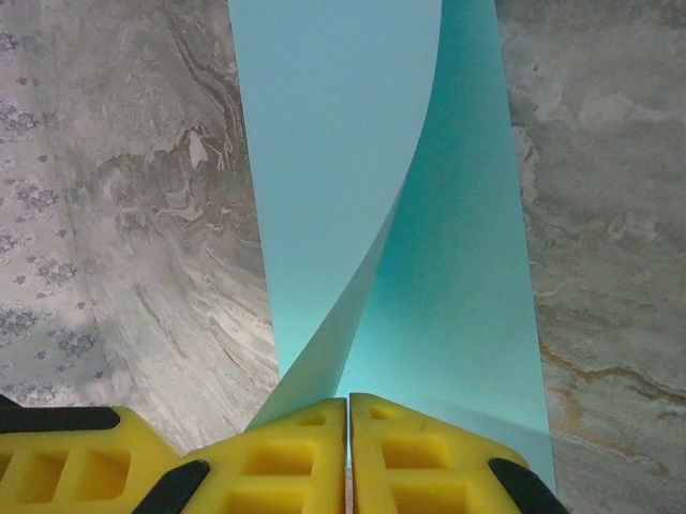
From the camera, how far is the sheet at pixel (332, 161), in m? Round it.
approx. 0.13 meters
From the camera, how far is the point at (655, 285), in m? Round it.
approx. 0.07 meters
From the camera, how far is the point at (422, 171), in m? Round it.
approx. 0.10 meters
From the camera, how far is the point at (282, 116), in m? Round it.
approx. 0.15 meters
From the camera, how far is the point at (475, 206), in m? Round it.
approx. 0.10 meters
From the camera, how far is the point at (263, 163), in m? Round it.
approx. 0.16 meters
